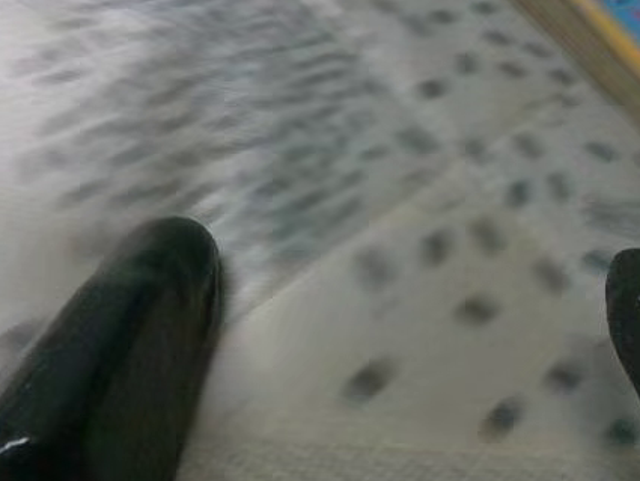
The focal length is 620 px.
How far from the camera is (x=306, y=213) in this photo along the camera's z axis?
11.2 centimetres

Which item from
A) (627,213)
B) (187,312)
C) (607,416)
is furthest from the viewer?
(627,213)

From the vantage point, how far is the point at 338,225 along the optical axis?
113 millimetres

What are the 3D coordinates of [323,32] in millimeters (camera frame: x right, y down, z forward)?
(1, -47, 138)

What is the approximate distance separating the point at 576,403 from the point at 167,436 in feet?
0.23

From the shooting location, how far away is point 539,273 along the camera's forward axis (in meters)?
0.12

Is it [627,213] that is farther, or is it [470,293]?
[627,213]

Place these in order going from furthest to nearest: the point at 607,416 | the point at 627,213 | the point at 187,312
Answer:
the point at 627,213
the point at 607,416
the point at 187,312

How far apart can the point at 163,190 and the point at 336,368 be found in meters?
0.04

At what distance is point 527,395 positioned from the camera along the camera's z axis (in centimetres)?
10.5

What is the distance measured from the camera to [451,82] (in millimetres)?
144

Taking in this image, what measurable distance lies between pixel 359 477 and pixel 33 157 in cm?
7.1

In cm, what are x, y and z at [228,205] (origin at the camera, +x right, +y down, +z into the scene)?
(-1.6, -0.6, 10.9)

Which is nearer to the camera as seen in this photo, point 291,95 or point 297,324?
point 297,324

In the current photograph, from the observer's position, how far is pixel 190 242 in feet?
0.31

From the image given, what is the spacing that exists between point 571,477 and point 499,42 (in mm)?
110

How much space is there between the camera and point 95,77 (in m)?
0.11

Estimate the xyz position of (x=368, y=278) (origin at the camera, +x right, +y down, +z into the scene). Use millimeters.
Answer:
(9, 7, 109)

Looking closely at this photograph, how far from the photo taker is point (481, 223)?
0.405 ft

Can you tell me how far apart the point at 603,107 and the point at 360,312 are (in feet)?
0.33

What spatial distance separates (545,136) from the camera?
0.14 metres

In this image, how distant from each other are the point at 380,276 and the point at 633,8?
0.14 metres

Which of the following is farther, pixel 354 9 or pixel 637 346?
pixel 354 9
